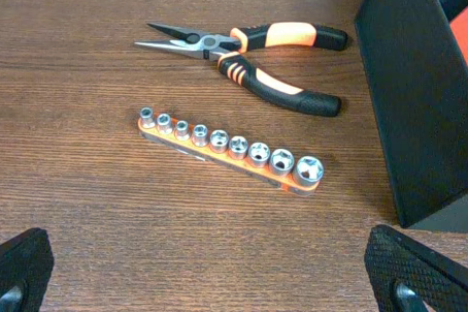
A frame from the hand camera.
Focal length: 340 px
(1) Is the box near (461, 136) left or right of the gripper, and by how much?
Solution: Right by 0.107 m.
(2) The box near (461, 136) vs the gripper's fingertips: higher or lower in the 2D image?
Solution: Higher.
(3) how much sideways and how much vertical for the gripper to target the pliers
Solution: Left by 0.010 m, up by 0.015 m.
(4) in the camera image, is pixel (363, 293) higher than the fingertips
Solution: No.
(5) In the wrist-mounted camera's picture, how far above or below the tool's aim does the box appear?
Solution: Up by 0.006 m.
